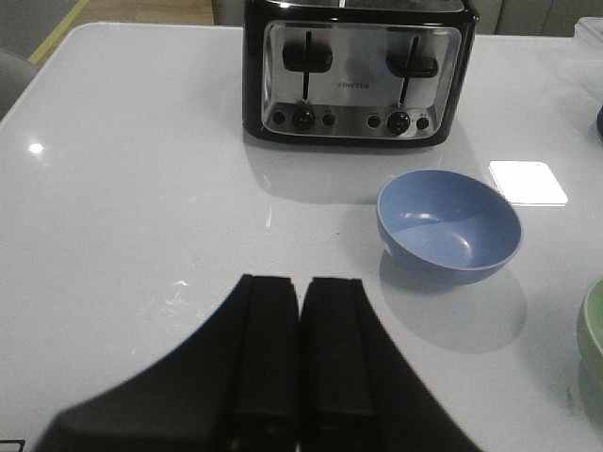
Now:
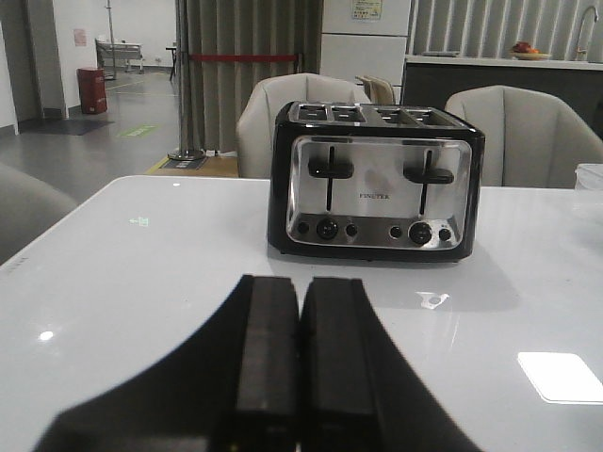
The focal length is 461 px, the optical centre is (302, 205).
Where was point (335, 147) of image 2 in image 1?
[313, 33]
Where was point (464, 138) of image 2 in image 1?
[456, 25]
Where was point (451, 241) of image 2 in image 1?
[429, 130]
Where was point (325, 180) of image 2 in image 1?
[301, 72]
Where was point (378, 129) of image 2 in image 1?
[360, 12]
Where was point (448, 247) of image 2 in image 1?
[425, 135]
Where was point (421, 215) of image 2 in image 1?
[401, 104]
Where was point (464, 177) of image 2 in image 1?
[449, 68]
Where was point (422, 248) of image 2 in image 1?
[399, 137]
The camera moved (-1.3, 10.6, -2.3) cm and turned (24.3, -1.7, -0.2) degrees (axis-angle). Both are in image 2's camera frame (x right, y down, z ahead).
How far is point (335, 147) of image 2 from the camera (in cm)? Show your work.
Same point in image 1: (313, 33)
Lens distortion: small
Corrected for the turn = (313, 33) rotated by (-24.3, 1.7, 0.2) degrees = (326, 236)
Shift in y = 236 - 147 = 89 px
Pixels from centre = 236 - 205 = 31 px
Depth = (focal length * move down - pixels from centre * move ahead) / shift = (461 * 10.6 - 31 * (-2.3)) / 89 = (4886.6 - (-71.3)) / 89 = 4957.9 / 89 = 55.7 cm
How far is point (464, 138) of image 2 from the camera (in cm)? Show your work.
Same point in image 1: (456, 25)
Lens distortion: small
Corrected for the turn = (456, 25) rotated by (-24.3, 1.7, 0.2) degrees = (461, 229)
Shift in y = 229 - 138 = 91 px
Pixels from centre = 229 - 205 = 24 px
Depth = (focal length * move down - pixels from centre * move ahead) / shift = (461 * 10.6 - 24 * (-2.3)) / 91 = (4886.6 - (-55.2)) / 91 = 4941.8 / 91 = 54.3 cm
